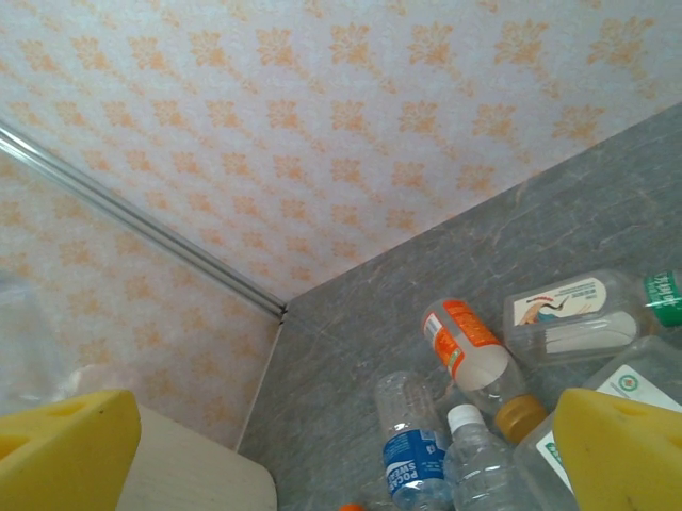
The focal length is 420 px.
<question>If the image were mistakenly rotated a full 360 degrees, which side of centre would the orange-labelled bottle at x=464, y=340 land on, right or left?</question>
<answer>right</answer>
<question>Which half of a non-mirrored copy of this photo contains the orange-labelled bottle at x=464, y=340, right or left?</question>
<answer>right</answer>
